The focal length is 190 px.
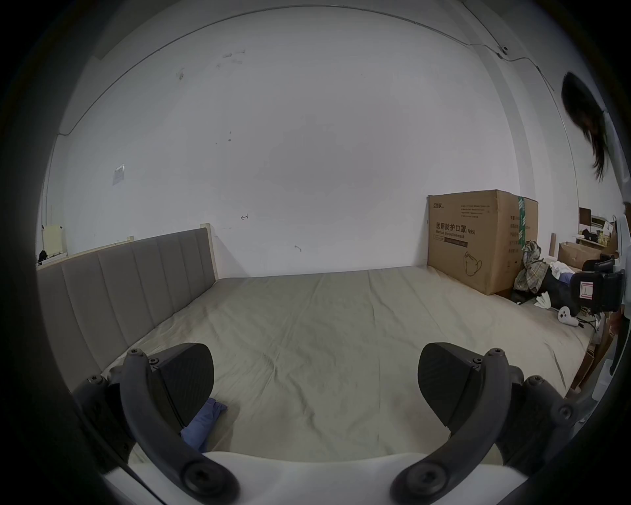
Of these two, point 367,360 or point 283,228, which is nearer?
point 367,360

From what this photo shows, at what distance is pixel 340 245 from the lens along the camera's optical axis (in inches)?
46.68

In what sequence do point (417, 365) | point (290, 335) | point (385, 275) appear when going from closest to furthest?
point (417, 365) < point (290, 335) < point (385, 275)

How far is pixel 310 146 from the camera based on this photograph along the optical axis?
1.049 metres

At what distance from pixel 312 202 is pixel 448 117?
4.417ft

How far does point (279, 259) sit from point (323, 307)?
0.569 m

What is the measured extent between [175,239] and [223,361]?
25.94 inches

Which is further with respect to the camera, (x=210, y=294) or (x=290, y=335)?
(x=210, y=294)

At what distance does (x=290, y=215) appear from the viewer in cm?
113.8

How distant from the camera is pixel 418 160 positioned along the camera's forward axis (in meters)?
1.071

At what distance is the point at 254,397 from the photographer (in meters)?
0.311

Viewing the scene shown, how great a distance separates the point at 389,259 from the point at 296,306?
77.0cm

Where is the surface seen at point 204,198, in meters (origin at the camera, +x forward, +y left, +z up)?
(1.084, 0.755, 0.371)

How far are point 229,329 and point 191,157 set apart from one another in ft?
3.925

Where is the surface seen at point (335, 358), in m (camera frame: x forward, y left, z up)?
(0.438, -0.051, -0.277)

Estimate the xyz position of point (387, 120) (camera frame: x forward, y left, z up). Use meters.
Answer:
(1.006, -0.491, 0.907)

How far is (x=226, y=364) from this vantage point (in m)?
0.407

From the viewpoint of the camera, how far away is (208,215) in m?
1.110

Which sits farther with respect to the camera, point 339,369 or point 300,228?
point 300,228

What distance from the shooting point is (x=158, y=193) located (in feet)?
3.431

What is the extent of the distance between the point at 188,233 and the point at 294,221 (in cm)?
64.3

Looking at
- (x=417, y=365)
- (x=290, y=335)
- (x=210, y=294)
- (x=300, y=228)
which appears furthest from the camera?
(x=300, y=228)

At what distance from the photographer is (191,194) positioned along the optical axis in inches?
42.14
